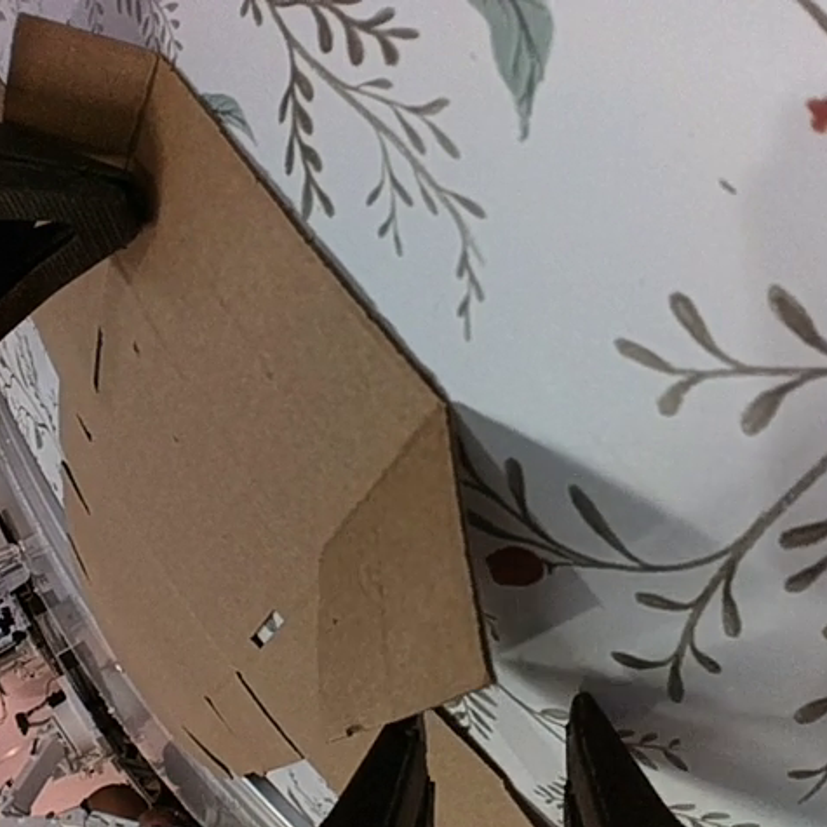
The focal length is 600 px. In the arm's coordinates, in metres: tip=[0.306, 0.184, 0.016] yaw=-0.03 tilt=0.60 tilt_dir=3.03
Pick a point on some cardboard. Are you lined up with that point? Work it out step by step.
Cardboard: pixel (260, 470)
Where the gripper would land if it went straight down: (522, 690)
Error right in the image ≈ -0.068 m
Error up in the image ≈ 0.026 m
Image right, in the arm's axes = (cos(yaw), sin(yaw)) = (cos(-0.03), sin(-0.03)) = (1.000, -0.030)
Image up, in the arm's axes = (-sin(yaw), cos(yaw)) = (0.030, 1.000)
Move = error right × image right + error up × image up = -0.068 × (1.000, -0.030) + 0.026 × (0.030, 1.000) = (-0.067, 0.028) m
New position = tip + move = (0.306, 0.184) + (-0.067, 0.028) = (0.239, 0.212) m
Distance to move = √((-0.067)² + 0.028²) = 0.073 m
Lined up (within 0.02 m)? 0.073 ≥ 0.02, so no
